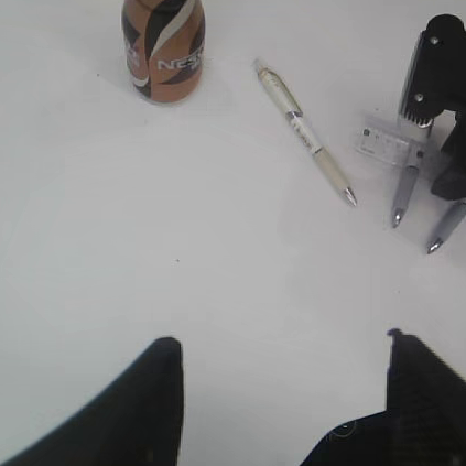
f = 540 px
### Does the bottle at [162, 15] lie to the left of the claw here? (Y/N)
Y

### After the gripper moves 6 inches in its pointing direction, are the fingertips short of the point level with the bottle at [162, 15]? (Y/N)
Y

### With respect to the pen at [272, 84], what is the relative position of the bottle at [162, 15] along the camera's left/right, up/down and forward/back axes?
Left 2.7 inches, up 0.4 inches, back 4.6 inches

